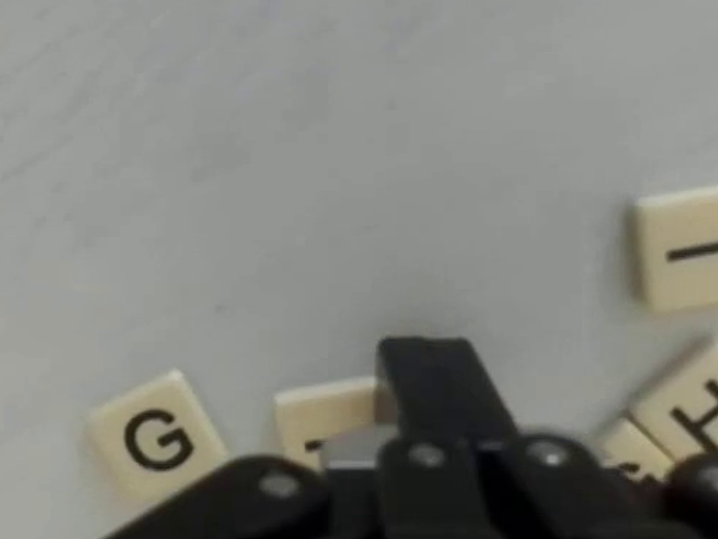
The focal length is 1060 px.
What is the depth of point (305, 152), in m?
0.17
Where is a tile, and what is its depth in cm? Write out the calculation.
Pixel: (701, 262)
Endpoints: (692, 191), (710, 304)
Size in the image = sqrt((710 - 692)**2 + (304 - 191)**2) = 114 px
True size ~ 1.9 cm
Depth = focal length * true size / size in the image = 1060 * 1.9 / 114 = 17.7 cm
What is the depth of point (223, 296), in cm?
17.5
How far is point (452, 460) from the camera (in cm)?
12.7
